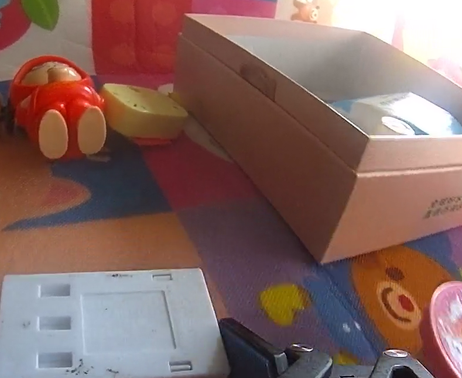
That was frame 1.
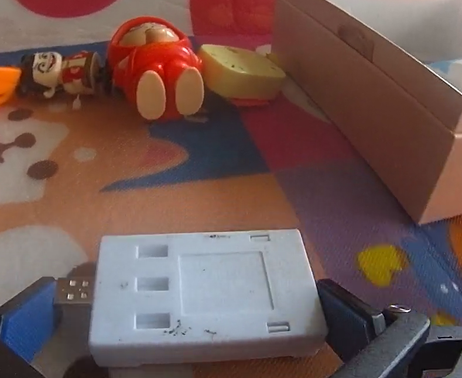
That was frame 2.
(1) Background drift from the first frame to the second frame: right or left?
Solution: right
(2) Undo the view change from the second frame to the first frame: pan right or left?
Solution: left
